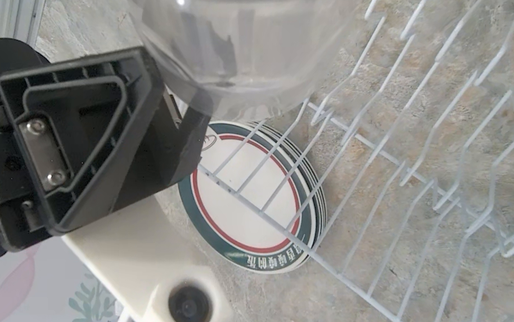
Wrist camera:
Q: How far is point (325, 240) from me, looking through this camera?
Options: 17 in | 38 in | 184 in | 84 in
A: 17 in
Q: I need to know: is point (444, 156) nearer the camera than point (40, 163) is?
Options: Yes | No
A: No
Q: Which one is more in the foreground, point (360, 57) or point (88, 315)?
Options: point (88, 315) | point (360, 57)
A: point (360, 57)
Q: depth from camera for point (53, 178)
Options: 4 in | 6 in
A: 6 in
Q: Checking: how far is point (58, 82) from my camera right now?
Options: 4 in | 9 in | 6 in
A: 6 in
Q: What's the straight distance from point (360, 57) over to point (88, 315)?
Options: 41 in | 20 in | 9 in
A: 20 in
